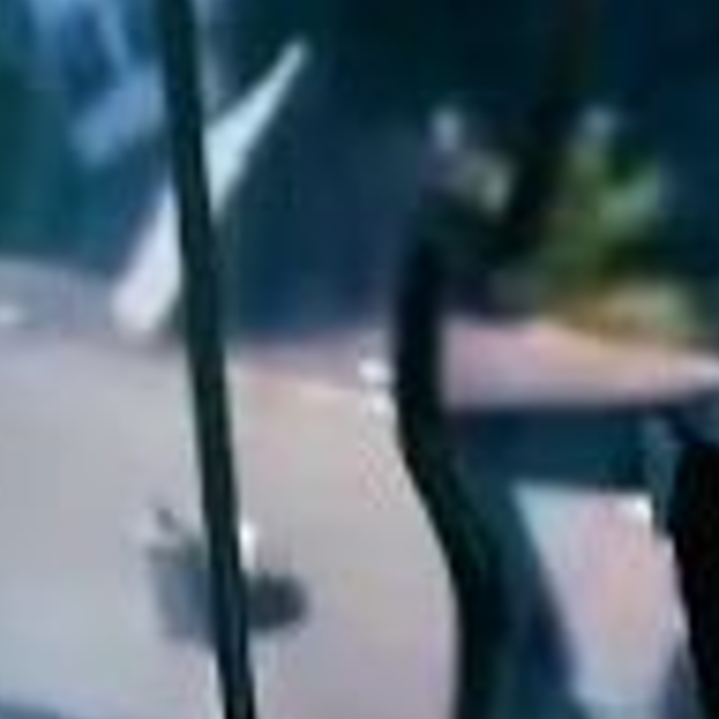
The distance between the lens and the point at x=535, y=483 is 21.5 cm.
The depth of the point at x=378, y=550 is 22.3 cm.
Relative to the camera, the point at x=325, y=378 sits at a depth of 22.1 cm.
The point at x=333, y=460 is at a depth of 22.3 cm.
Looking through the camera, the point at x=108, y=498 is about 23.5 cm away.
